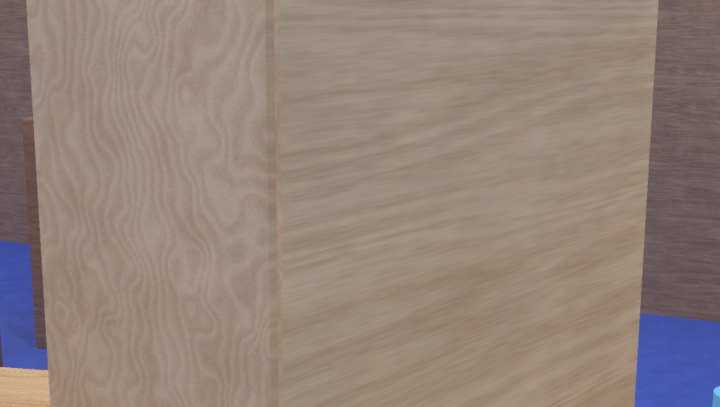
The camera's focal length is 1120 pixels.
**Question:** I'd like to know the distance between the surface at (106, 311) and the surface at (18, 372). Report lengths in mm. Roughly is fine. Digits only.
**Answer:** 654

**Question:** I need the depth offset of the surface at (18, 372) relative to the surface at (106, 311), please. Report lengths in mm. Roughly is fine. Digits only.
**Answer:** 602

**Question:** Compute the depth of the surface at (479, 48) in camera coordinates. Report lengths in mm. Roughly is fine. Digits only.
**Answer:** 518

**Question:** If I'm looking through this camera, how far away is the surface at (355, 294)? Report lengths in mm. Roughly is fine. Digits only.
**Answer:** 479

**Question:** Next, the distance between the surface at (513, 188) and the surface at (355, 294). Report lengths in mm. Roughly is fine. Digits only.
**Answer:** 119

**Question:** Tell me the distance between the camera and the surface at (281, 53). Report lengths in mm. Roughly is fine. Digits only.
**Answer:** 427

**Question:** How far are the surface at (138, 229) and the surface at (281, 53) from each other? Report lengths in mm. Roughly is fine. Digits only.
**Answer:** 122

**Question:** Could you estimate how far the surface at (138, 229) is from the camera? Report lengths in mm. Roughly is fine. Digits only.
**Answer:** 499

